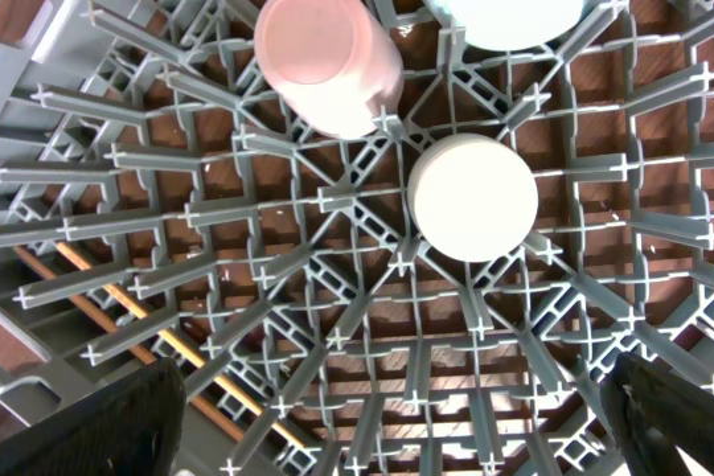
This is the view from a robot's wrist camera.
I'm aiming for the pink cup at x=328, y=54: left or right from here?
left

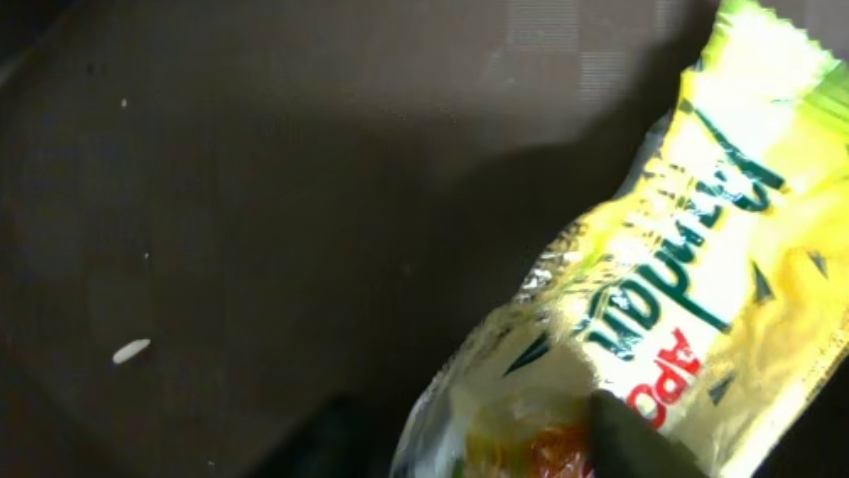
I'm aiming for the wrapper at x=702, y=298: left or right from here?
right

